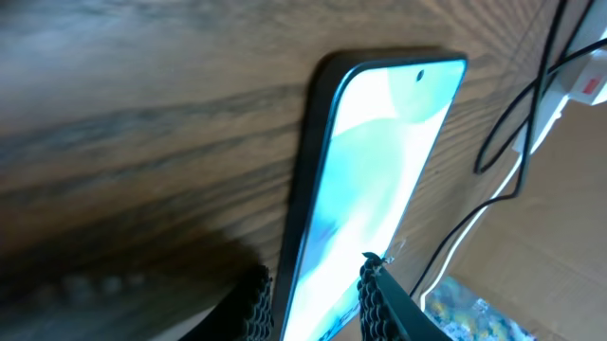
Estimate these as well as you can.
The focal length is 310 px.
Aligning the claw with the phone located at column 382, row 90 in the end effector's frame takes 2.2 centimetres to the right and 5.5 centimetres up.
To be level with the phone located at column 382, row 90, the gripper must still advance 1.2 centimetres.
